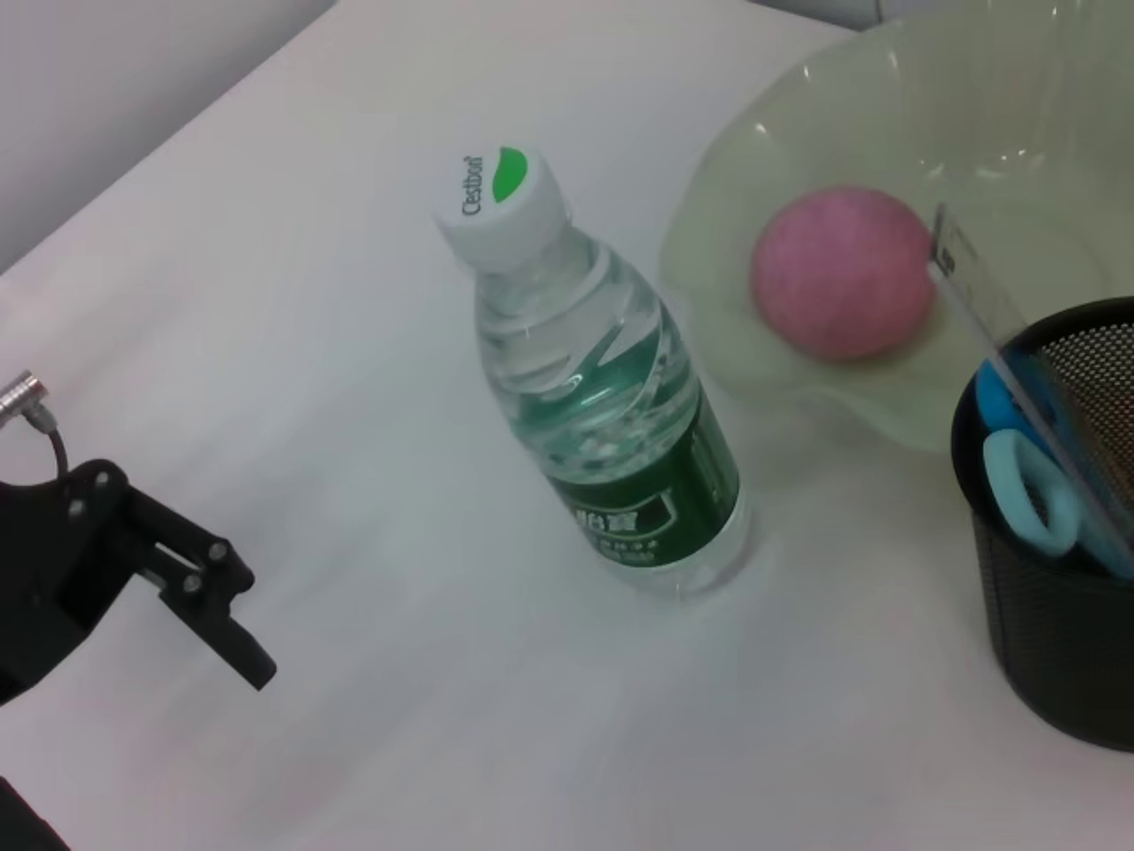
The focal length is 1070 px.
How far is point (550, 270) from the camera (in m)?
0.283
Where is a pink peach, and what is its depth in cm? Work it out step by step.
Location: (846, 270)
Opposite edges: (832, 189), (850, 361)
Apparent size = √((850 − 832)² + (361 − 189)²) = 173 px
Physical size ≈ 6.3 cm
Distance = focal length × physical size ÷ apparent size = 1070 × 6.3 ÷ 173 = 39.0 cm
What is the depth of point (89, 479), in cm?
31.4
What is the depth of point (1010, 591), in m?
0.270
